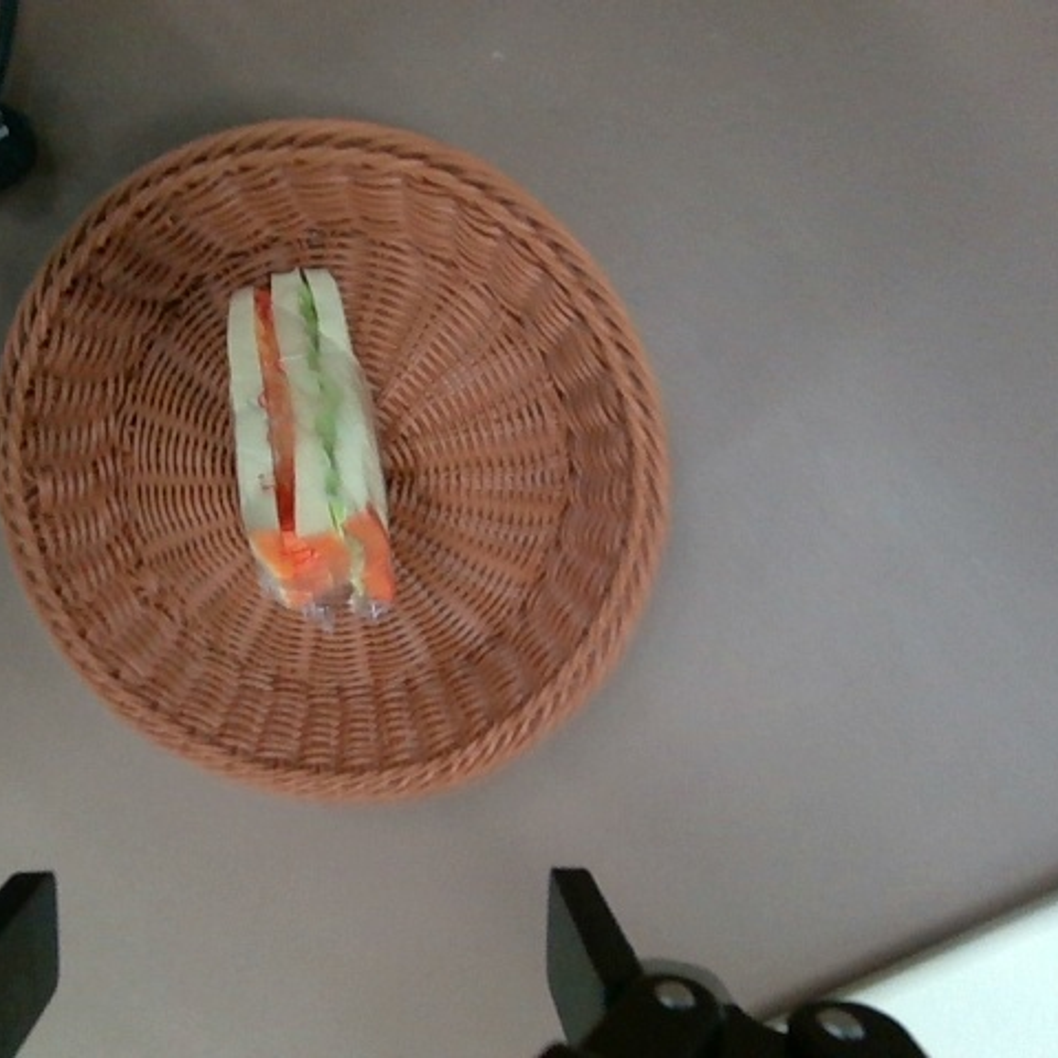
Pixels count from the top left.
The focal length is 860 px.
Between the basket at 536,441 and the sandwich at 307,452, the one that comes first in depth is the sandwich.
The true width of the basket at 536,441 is 28 centimeters.
